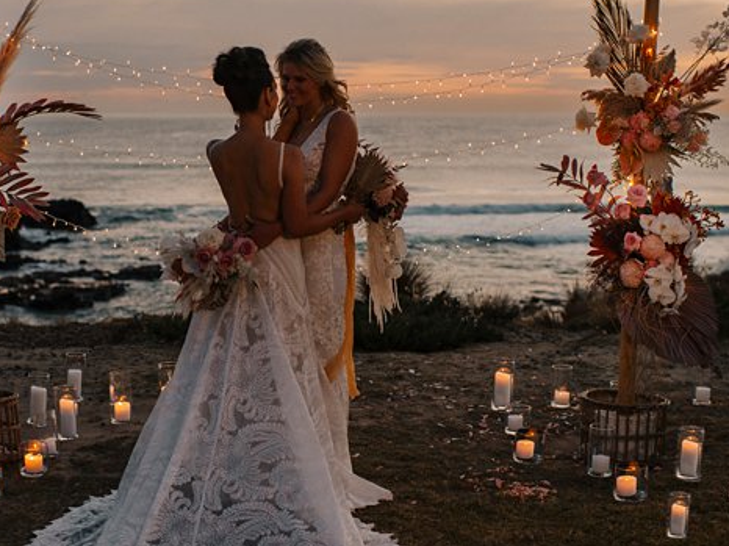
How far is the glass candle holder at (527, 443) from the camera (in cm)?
712.5
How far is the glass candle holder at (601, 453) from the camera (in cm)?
691.4
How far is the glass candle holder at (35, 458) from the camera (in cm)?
675.4
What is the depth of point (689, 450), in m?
6.586
